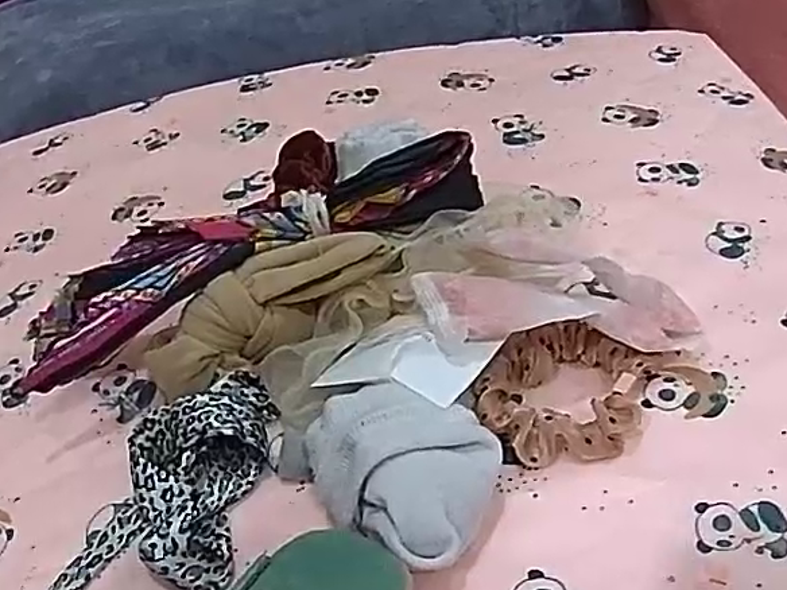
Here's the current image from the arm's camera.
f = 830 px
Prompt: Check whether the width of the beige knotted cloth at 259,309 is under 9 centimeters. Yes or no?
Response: Yes.

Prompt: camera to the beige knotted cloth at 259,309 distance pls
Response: Around 32.2 centimeters.

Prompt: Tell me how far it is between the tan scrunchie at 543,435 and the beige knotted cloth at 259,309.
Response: That's roughly 12.3 centimeters.

